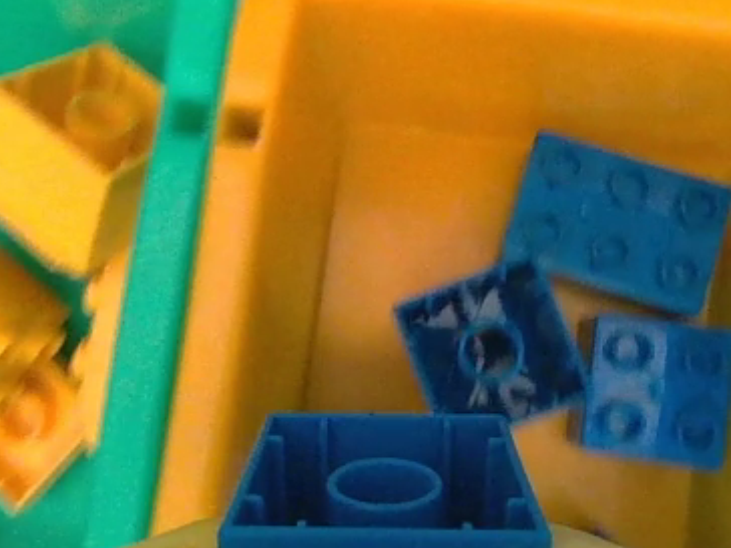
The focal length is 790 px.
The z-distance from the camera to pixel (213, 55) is 0.13 meters.
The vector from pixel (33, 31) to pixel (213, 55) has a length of 0.06 meters.
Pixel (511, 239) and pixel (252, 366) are 0.07 meters apart.
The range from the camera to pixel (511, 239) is 0.18 meters.
